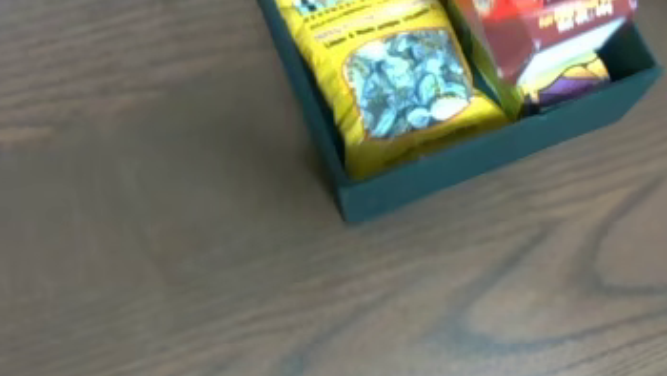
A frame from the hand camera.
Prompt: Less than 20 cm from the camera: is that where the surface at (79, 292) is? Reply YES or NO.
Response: NO.

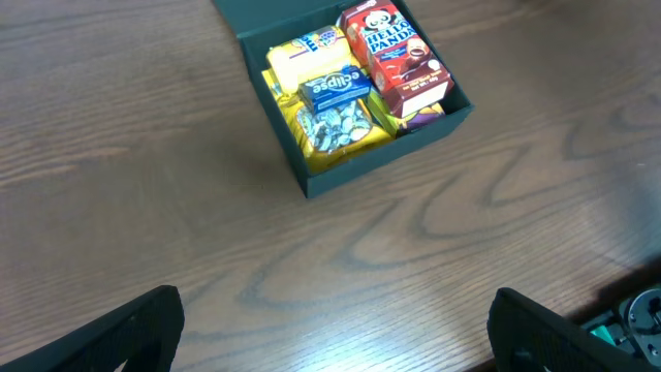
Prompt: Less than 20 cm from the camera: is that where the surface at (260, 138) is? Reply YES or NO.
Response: NO.

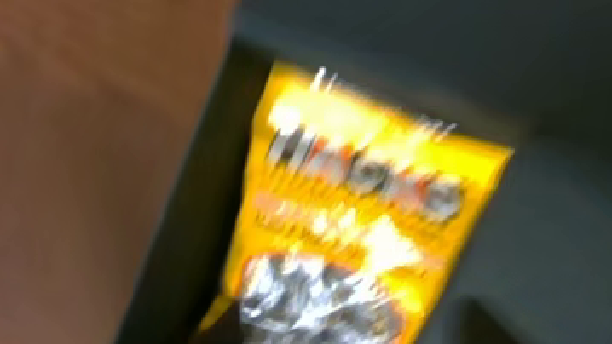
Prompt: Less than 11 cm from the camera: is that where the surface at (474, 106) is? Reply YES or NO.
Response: NO.

